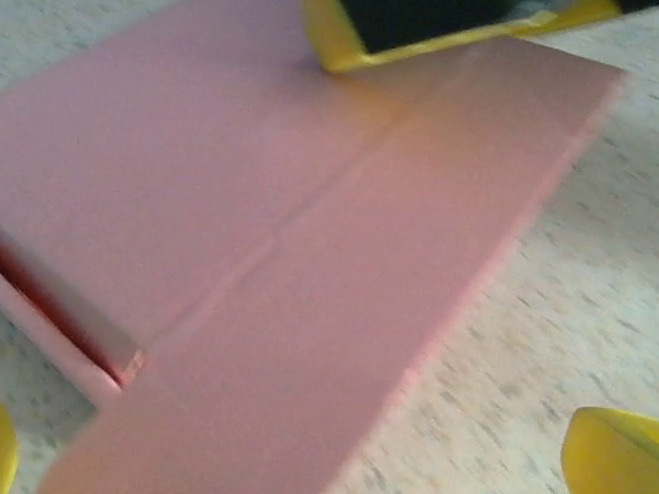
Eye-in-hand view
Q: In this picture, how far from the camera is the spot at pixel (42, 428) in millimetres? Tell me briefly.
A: Looks like 147 millimetres.
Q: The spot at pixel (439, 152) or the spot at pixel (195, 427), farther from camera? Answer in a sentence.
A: The spot at pixel (439, 152) lies farther out.
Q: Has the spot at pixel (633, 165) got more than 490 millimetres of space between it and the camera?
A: No.
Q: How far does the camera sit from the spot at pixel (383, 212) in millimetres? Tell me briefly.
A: Somewhere near 131 millimetres.
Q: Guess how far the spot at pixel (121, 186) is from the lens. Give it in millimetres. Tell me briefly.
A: Estimated at 132 millimetres.
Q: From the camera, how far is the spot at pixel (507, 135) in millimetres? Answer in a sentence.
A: Its depth is about 149 millimetres.
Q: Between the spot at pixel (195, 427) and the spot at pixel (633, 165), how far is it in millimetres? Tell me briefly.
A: approx 235 millimetres
